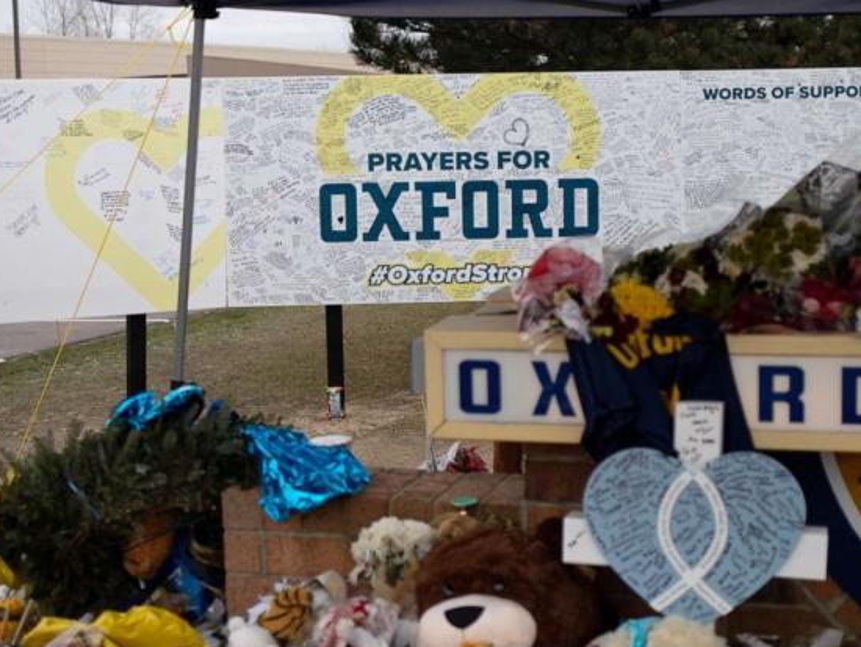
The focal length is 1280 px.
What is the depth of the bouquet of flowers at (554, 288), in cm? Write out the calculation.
Opposite edges: (560, 243), (560, 337)
True span ≈ 21.9 cm
Span in pixels = 337 − 243 = 94 px
Distance from the camera = focal length × true span ÷ span in pixels = 1280 × 21.9 ÷ 94 = 298.2 cm
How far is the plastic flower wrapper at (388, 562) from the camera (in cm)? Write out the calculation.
Opposite edges: (350, 547), (431, 547)
True span ≈ 21.5 cm
Span in pixels = 431 − 350 = 81 px
Distance from the camera = focal length × true span ÷ span in pixels = 1280 × 21.5 ÷ 81 = 339.8 cm
